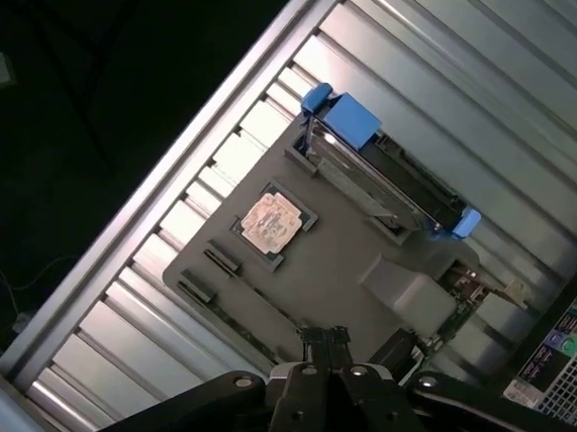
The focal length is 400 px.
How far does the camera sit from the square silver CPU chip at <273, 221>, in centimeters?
Roughly 34.8 centimeters.
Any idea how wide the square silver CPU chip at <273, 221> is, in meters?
It measures about 0.044 meters.
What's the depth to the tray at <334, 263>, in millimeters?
About 362 millimeters.
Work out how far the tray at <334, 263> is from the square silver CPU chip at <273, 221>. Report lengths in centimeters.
About 6.9 centimeters apart.
